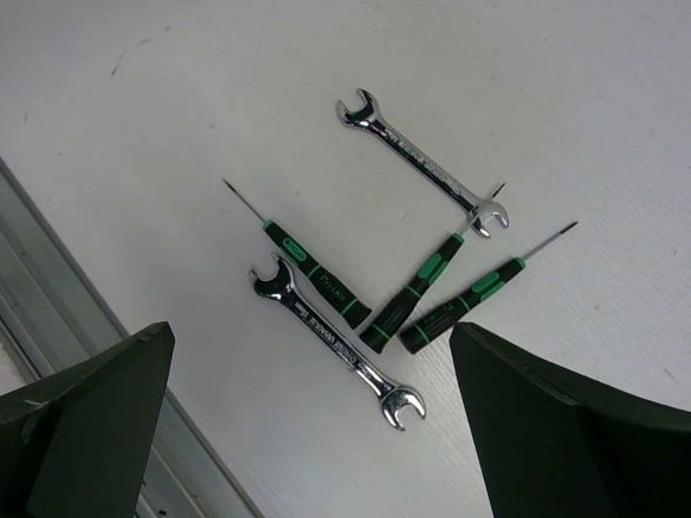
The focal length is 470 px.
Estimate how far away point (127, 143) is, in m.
0.363
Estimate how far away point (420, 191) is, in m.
0.334
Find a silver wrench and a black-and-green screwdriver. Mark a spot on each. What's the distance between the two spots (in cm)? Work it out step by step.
Silver wrench: pixel (394, 394), depth ≈ 31.7 cm
Black-and-green screwdriver: pixel (448, 313), depth ≈ 31.2 cm
Offset across the image ≈ 6.6 cm
Depth offset = 31.7 - 31.2 = 0.5 cm
Total distance = √(offset across the image² + depth offset²) = √(6.6² + 0.5²) = 6.6 cm
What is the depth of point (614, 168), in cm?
32.2
